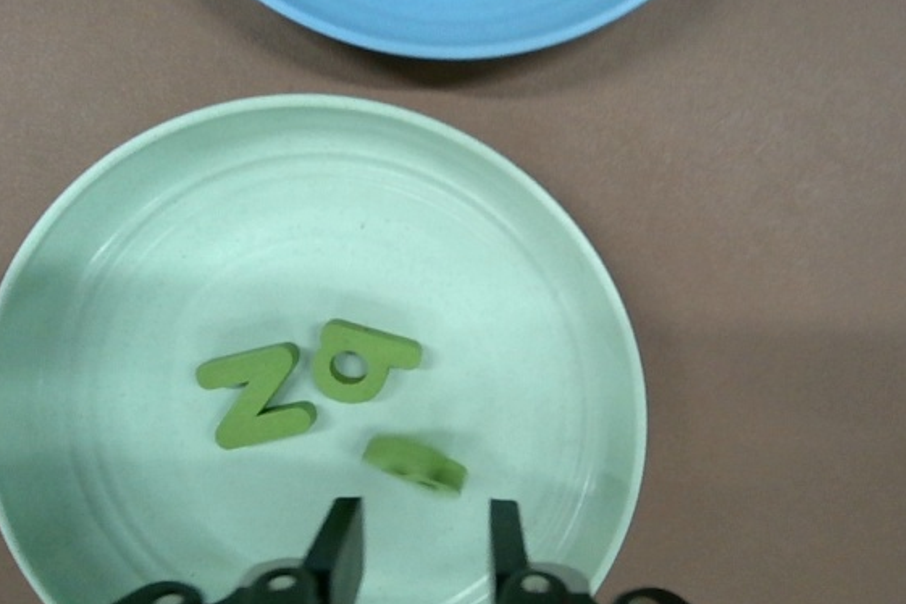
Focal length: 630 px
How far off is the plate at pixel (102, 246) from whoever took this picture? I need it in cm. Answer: Estimated at 18.4 cm.
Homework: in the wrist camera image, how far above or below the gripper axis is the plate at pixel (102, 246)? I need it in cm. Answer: You need 8.1 cm up.
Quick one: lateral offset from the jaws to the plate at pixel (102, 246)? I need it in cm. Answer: 9.7 cm to the left or so.
